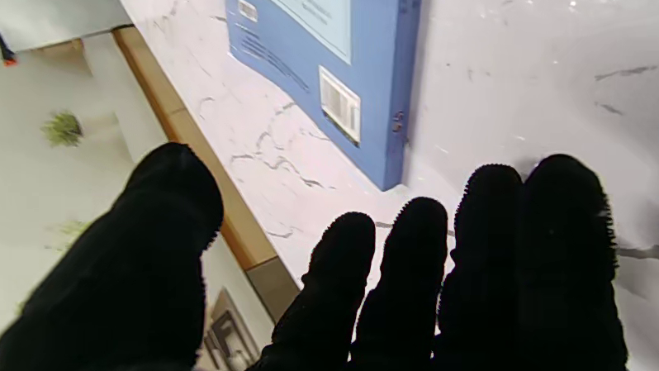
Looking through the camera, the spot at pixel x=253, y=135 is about 38.9 centimetres away.
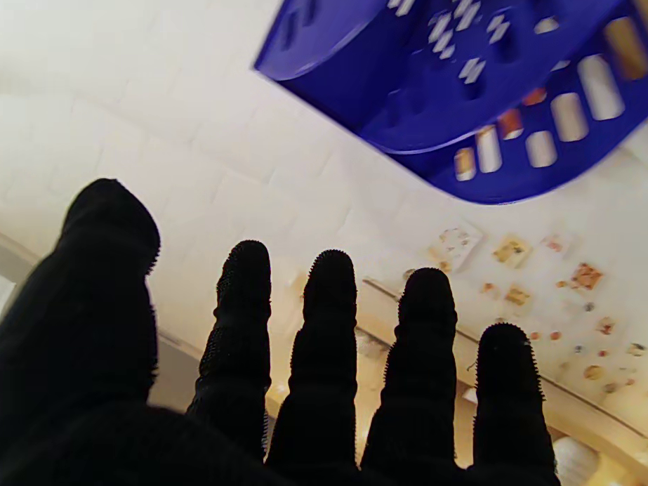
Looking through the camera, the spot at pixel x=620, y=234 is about 55.3 centimetres away.
